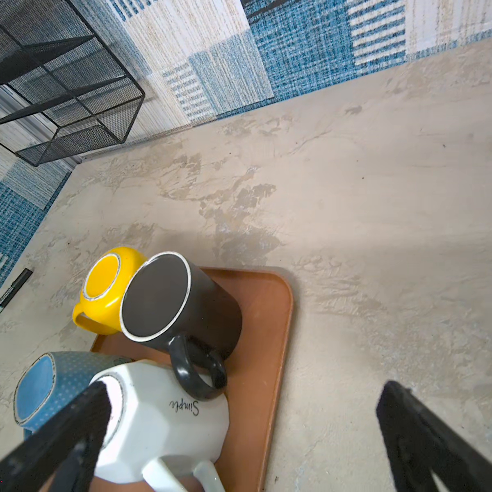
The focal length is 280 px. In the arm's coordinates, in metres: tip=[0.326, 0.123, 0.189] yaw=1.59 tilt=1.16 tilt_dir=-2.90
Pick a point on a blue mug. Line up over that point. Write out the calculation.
Blue mug: at (59, 374)
Going straight down, the gripper lands at: (339, 435)
Error right in the picture ~ -0.213 m
Error up in the picture ~ 0.043 m
Picture right, in the arm's axes = (cos(yaw), sin(yaw)) = (cos(1.59), sin(1.59)) = (-0.019, 1.000)
Picture up, in the arm's axes = (-sin(yaw), cos(yaw)) = (-1.000, -0.019)
Move = error right * picture right + error up * picture up = -0.213 * (-0.019, 1.000) + 0.043 * (-1.000, -0.019) = (-0.039, -0.214) m
Target = tip + move = (0.326, 0.123) + (-0.039, -0.214) = (0.287, -0.091) m
Length of the move = sqrt((-0.039)**2 + (-0.214)**2) = 0.218 m
Lined up to begin with (within 0.02 m)? 0.218 >= 0.02, so no
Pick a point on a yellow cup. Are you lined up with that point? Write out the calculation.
Yellow cup: at (97, 310)
Going straight down, the gripper lands at: (339, 435)
Error right in the picture ~ -0.196 m
Error up in the picture ~ 0.099 m
Picture right, in the arm's axes = (cos(yaw), sin(yaw)) = (cos(1.59), sin(1.59)) = (-0.019, 1.000)
Picture up, in the arm's axes = (-sin(yaw), cos(yaw)) = (-1.000, -0.019)
Move = error right * picture right + error up * picture up = -0.196 * (-0.019, 1.000) + 0.099 * (-1.000, -0.019) = (-0.095, -0.198) m
Target = tip + move = (0.326, 0.123) + (-0.095, -0.198) = (0.231, -0.075) m
Length of the move = sqrt((-0.095)**2 + (-0.198)**2) = 0.220 m
Lined up (within 0.02 m)? 0.220 >= 0.02, so no
